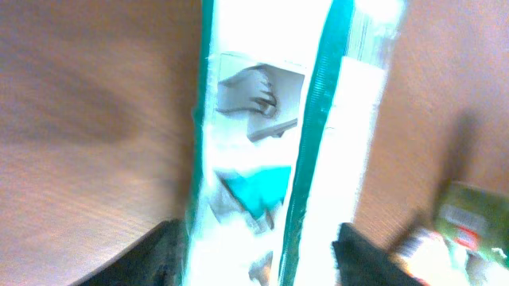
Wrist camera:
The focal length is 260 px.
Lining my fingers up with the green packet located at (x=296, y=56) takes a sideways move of 0.9 inches right.
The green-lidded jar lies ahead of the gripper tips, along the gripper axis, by 5.3 inches.
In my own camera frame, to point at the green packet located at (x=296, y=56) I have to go up.
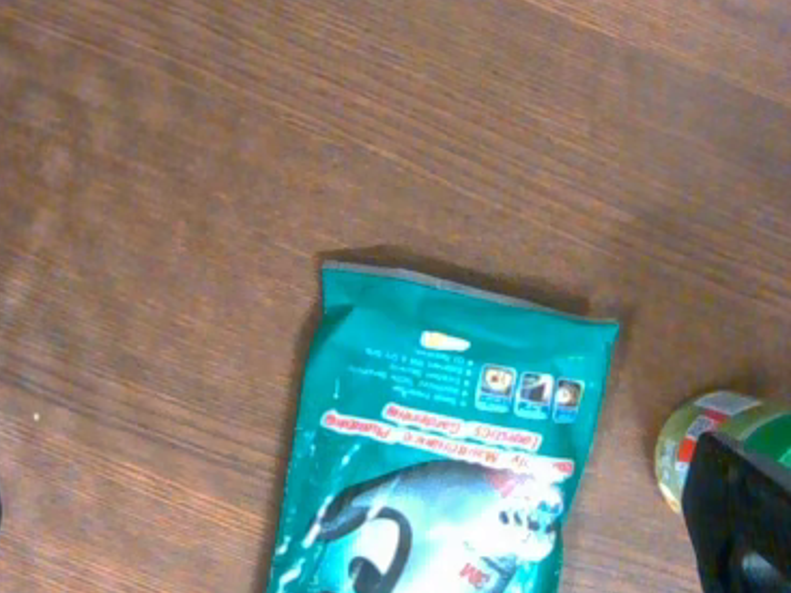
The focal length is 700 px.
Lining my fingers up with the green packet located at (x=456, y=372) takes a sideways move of 2.0 inches right.
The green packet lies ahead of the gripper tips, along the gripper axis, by 7.1 inches.
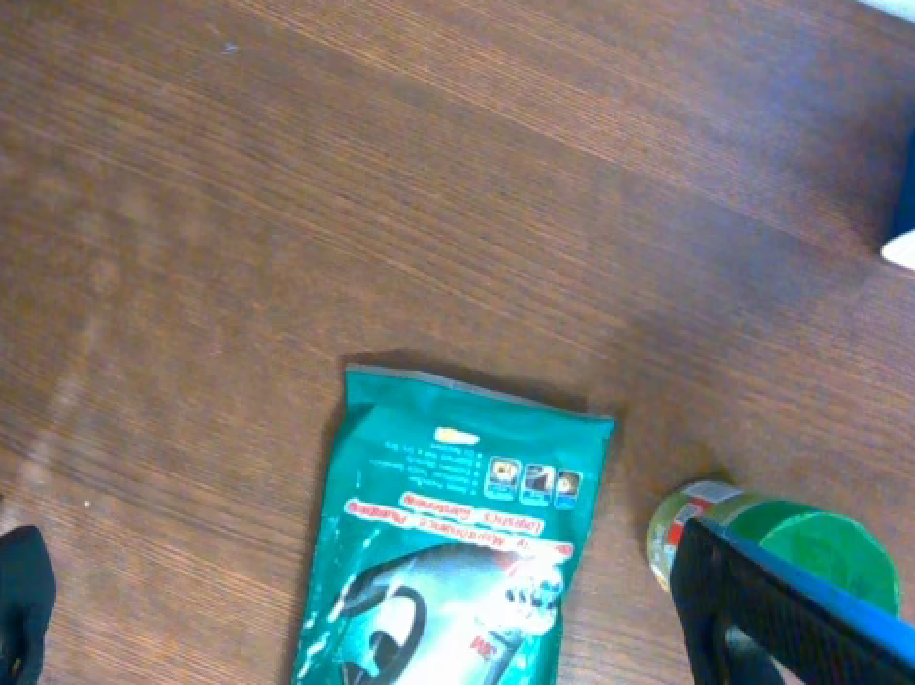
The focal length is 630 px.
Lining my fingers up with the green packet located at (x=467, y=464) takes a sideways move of 1.9 inches right.
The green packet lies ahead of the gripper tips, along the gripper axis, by 7.1 inches.
